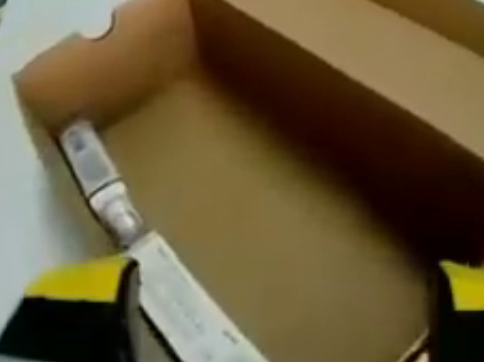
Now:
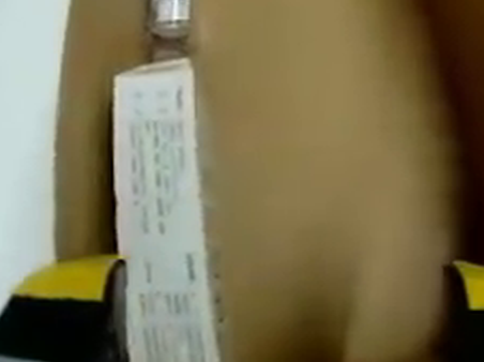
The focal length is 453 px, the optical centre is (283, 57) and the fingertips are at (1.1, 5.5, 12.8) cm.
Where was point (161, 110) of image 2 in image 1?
[155, 264]
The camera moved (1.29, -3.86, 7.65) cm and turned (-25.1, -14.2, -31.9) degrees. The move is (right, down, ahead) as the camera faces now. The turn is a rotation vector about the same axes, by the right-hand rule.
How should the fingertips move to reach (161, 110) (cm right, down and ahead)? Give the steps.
Same point in image 1: (155, 264)
Lens distortion: too large to triangulate
Depth by eye ≈ 14.1 cm
Right of the camera = (x - centre x) · depth / focal length = (161 - 283) · 14.1 / 453 = -3.8 cm
Down from the camera = (y - centre y) · depth / focal length = (110 - 57) · 14.1 / 453 = 1.6 cm
Offset = (right, down, depth) - fingertips = (-3.8, 1.6, 14.1) - (1.1, 5.5, 12.8) = (-4.9, -3.9, 1.3) cm
Between the fingers? no
